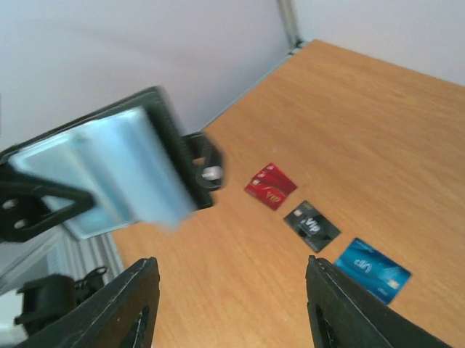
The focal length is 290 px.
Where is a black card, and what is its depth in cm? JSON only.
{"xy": [315, 230], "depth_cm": 46.6}
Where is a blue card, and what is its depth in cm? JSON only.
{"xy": [362, 262], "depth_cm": 41.2}
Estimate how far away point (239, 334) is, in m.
0.424
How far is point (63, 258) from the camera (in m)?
0.655
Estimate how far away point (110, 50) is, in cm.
57.5
